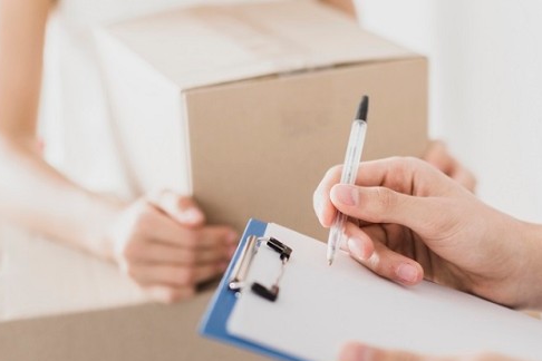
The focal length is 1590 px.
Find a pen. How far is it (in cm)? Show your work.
Pixel: (348, 172)
Endpoints: (328, 263), (366, 96)
Apparent size = √((366 − 328)² + (263 − 96)²) = 171 px
True size ≈ 11.5 cm
Distance from the camera = focal length × true size ÷ apparent size = 1590 × 11.5 ÷ 171 = 106.9 cm
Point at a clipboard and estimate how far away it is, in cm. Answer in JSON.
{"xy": [423, 322], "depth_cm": 95.7}
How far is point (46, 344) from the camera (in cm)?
126.8
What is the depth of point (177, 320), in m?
1.30
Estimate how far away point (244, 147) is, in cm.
127.2
